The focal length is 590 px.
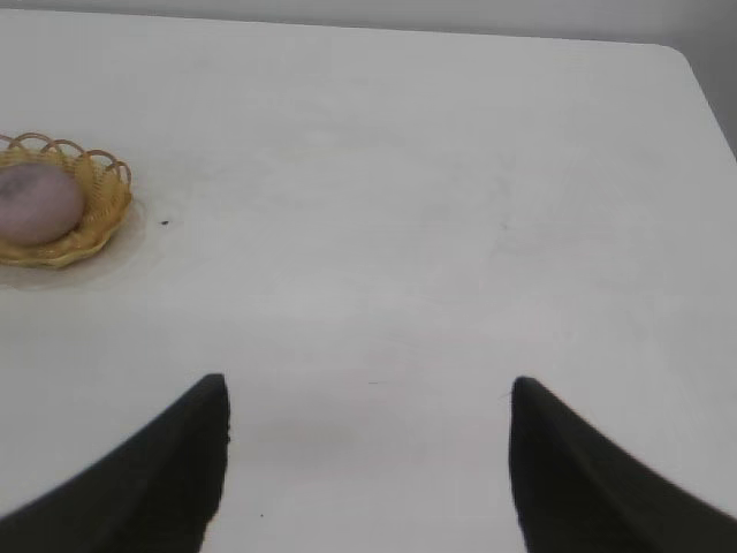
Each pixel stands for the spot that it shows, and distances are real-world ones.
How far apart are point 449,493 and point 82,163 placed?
38.3cm

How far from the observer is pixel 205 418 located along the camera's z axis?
0.340 ft

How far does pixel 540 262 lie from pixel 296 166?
22.3cm

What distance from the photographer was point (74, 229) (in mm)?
453

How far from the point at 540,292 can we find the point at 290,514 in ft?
0.772

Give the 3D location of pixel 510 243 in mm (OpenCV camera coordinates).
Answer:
(111, -17, 472)

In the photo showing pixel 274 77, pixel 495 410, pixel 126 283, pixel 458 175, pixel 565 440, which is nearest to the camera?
pixel 565 440

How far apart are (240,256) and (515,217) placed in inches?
8.92

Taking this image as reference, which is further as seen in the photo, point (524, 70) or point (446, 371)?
point (524, 70)

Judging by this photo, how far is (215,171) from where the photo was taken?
1.688 ft

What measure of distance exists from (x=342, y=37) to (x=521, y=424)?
62.5 centimetres

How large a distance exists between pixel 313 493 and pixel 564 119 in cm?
42.2

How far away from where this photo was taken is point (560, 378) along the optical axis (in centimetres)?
39.6

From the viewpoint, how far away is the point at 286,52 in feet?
2.106

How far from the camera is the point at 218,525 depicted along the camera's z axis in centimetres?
33.4

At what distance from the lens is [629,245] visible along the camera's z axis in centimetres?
47.5

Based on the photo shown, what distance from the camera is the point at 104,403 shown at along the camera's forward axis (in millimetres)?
381

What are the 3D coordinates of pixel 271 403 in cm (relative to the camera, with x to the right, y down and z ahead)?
(-6.5, 9.0, 38.1)

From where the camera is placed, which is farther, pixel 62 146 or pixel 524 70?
pixel 524 70

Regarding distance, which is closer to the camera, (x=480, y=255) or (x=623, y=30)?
(x=480, y=255)

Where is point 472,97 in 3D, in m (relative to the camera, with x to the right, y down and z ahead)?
(0.102, -0.169, 0.596)

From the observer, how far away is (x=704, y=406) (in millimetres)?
387

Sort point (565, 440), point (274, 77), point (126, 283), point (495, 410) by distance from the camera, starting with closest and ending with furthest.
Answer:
point (565, 440) < point (495, 410) < point (126, 283) < point (274, 77)
